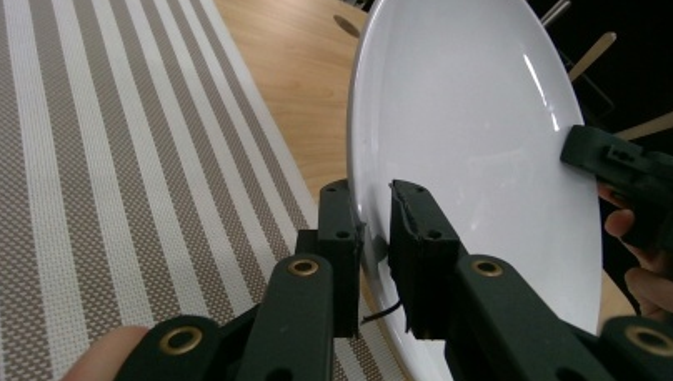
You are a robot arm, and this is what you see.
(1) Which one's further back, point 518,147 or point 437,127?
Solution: Point 518,147.
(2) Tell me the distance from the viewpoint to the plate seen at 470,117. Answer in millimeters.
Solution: Approximately 185 mm.
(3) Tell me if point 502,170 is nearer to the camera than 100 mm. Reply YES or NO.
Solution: NO.
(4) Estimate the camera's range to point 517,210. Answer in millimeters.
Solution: Approximately 199 mm.
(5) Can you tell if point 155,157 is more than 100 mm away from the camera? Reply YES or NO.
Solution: YES.
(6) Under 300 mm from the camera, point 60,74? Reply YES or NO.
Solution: YES.
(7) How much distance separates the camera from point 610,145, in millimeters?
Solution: Approximately 207 mm.
